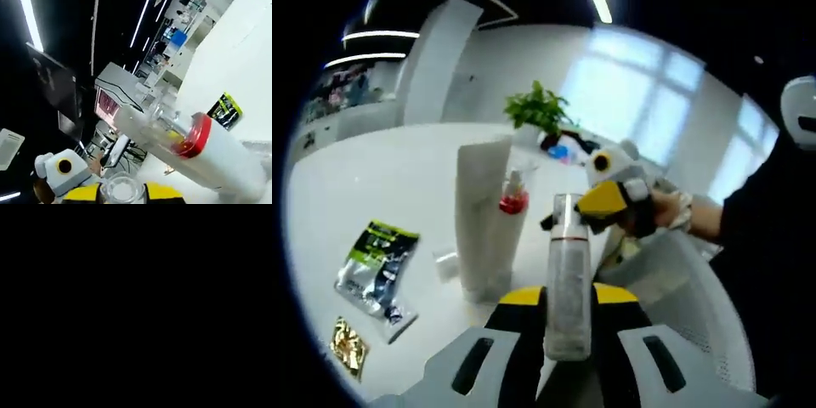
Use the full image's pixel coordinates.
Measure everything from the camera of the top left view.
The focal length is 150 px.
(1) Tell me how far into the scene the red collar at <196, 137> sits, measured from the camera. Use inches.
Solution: It's 4.0 in away.
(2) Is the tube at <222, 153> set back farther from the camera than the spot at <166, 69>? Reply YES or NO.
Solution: NO
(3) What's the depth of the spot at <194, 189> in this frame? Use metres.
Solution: Approximately 0.224 m.
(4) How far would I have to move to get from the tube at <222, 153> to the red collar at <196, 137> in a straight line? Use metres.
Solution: Close to 0.028 m.
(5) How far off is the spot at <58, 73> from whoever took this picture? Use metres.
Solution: 0.591 m or so.
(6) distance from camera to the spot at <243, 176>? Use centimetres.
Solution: Roughly 9.9 cm from the viewpoint.
